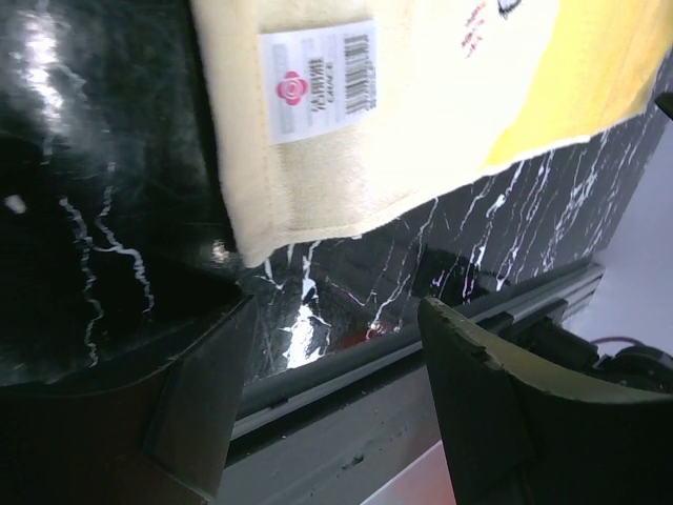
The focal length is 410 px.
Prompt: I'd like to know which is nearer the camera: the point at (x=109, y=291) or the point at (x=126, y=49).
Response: The point at (x=126, y=49)

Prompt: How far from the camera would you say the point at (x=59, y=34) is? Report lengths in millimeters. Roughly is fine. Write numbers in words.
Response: Eighty-four millimetres

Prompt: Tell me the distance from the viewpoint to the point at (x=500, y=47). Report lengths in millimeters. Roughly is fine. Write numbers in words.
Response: One hundred ninety-two millimetres

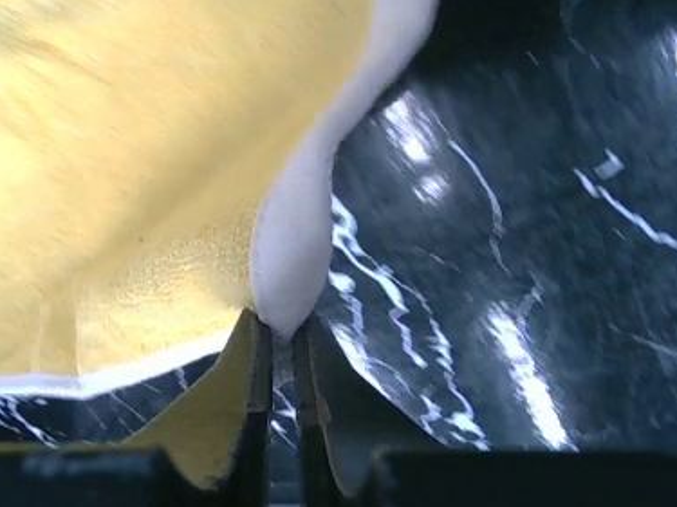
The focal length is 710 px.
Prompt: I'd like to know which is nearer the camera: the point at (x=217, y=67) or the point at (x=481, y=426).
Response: The point at (x=217, y=67)

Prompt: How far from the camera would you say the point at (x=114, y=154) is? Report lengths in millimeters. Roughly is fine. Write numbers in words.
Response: Two hundred ten millimetres

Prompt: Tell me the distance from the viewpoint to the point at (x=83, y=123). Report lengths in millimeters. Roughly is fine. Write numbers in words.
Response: Two hundred seven millimetres

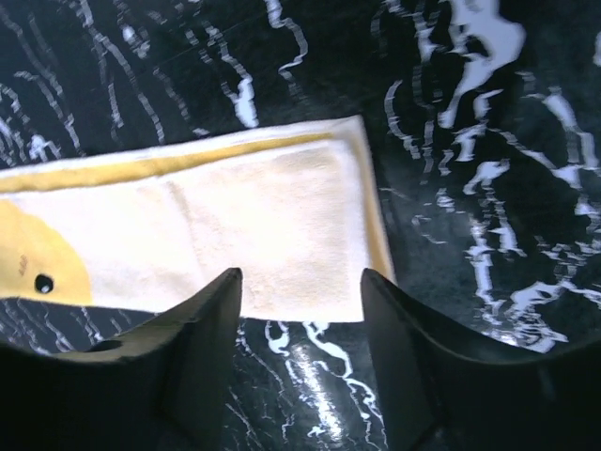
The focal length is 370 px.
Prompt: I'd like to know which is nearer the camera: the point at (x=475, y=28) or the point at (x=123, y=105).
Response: The point at (x=475, y=28)

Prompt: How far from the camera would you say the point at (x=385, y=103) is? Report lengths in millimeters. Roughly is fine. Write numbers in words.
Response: One hundred eighty-seven millimetres

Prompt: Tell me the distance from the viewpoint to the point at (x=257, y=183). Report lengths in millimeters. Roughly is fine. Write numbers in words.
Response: Two hundred thirty-one millimetres

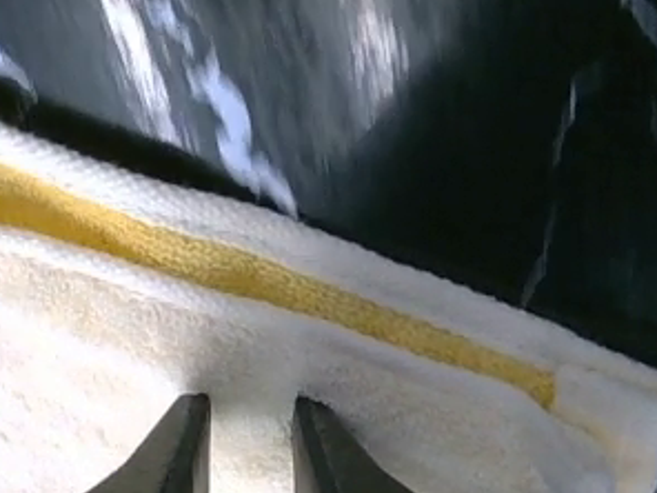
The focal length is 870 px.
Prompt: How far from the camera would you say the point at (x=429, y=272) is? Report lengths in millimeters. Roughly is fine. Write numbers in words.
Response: One hundred twenty-six millimetres

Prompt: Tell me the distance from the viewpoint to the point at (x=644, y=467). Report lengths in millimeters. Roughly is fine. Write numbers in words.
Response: One hundred twenty-four millimetres

